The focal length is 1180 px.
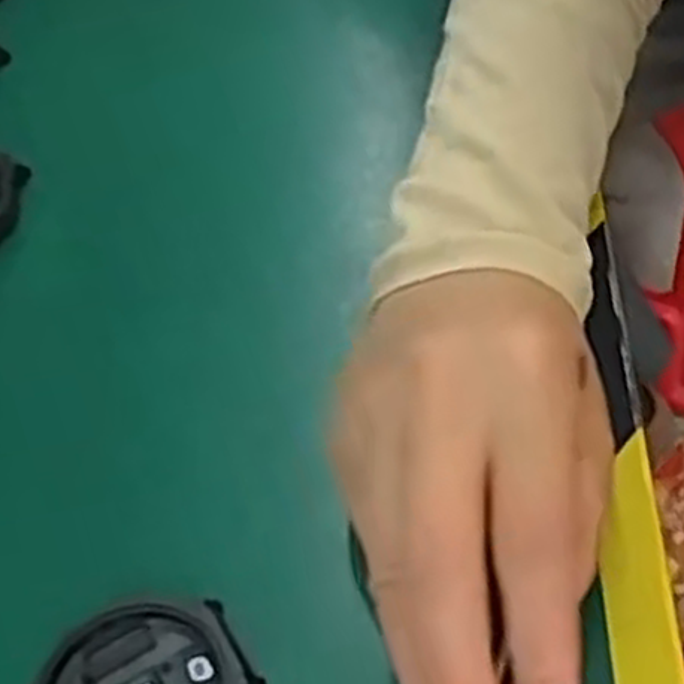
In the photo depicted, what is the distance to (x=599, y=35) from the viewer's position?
0.350 metres

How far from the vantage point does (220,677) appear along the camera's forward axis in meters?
0.300

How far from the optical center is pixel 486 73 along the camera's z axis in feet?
1.134

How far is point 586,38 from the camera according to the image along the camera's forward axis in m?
0.348

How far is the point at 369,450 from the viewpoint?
273 mm

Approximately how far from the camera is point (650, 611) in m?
0.297

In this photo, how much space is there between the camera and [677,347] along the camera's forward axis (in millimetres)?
1074

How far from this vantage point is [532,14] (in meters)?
0.347

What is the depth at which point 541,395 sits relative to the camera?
0.849 ft

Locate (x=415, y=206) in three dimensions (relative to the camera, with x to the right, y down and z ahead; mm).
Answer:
(21, -38, 326)
